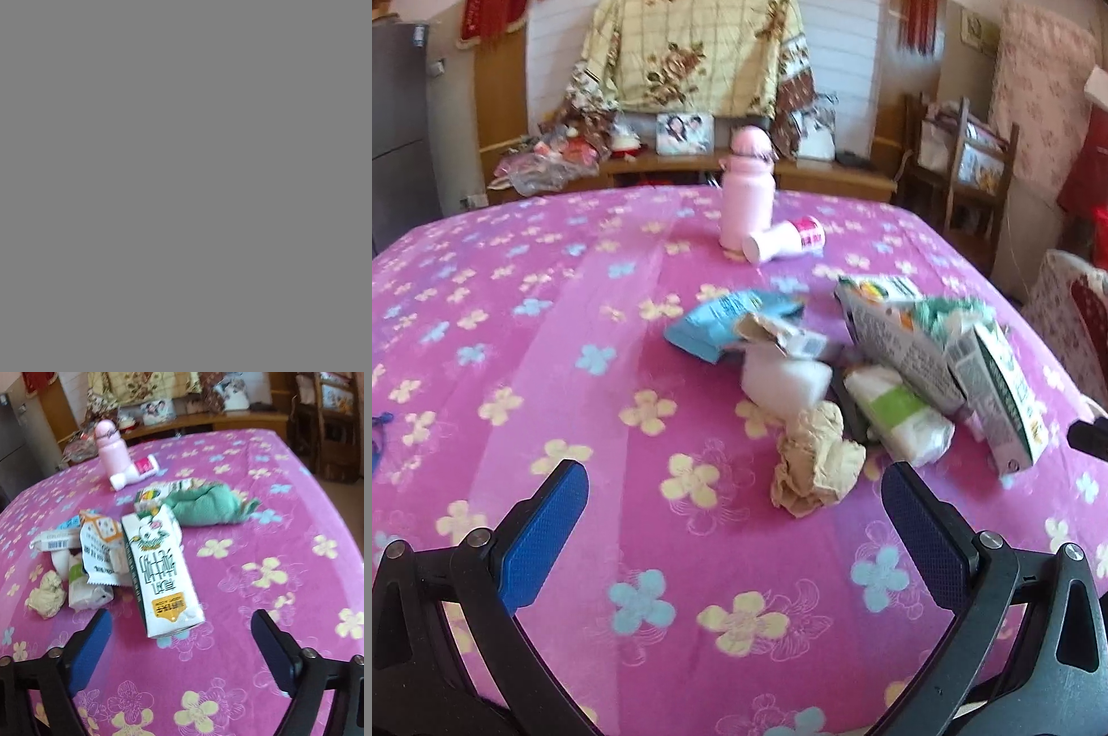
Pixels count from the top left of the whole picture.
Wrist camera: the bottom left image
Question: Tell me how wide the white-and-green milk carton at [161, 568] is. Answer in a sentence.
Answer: From the image, the width of the white-and-green milk carton at [161, 568] is estimated at 0.043 m.

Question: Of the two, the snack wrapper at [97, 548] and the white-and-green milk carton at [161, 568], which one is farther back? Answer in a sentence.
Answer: Of the snack wrapper at [97, 548] and the white-and-green milk carton at [161, 568], the more distant from the viewpoint is the snack wrapper.

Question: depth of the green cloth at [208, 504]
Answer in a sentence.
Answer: Along the camera's viewing axis, the green cloth at [208, 504] is 0.241 m out.

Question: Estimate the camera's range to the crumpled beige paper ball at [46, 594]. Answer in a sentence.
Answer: The crumpled beige paper ball at [46, 594] has a depth from the camera of 0.208 m.

